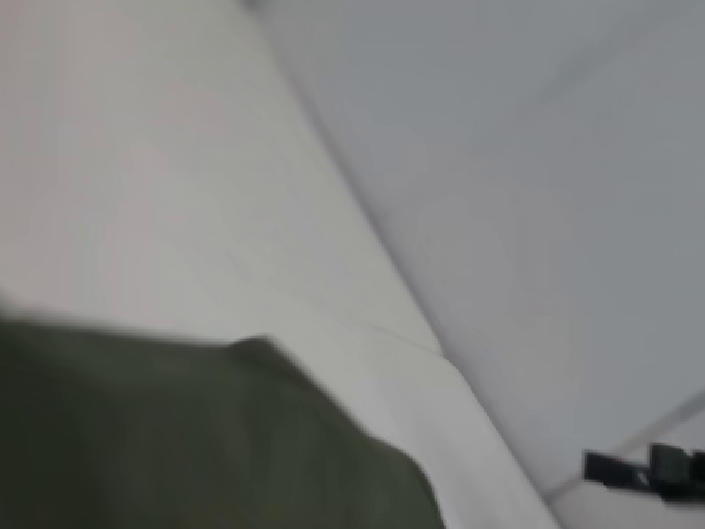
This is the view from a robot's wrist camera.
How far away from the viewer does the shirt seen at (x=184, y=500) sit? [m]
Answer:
The shirt seen at (x=184, y=500) sits 0.359 metres from the camera.
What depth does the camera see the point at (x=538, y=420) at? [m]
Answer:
The distance between the camera and the point at (x=538, y=420) comes out to 0.918 metres.
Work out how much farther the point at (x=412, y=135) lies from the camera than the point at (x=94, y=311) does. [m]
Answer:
From the camera, the point at (x=412, y=135) is more distant than the point at (x=94, y=311) by 0.622 metres.
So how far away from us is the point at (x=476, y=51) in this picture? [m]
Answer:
The depth at the point at (x=476, y=51) is 1.041 metres.
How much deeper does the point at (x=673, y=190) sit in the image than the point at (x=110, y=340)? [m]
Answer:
The depth gap between the point at (x=110, y=340) and the farther point at (x=673, y=190) is 0.475 metres.
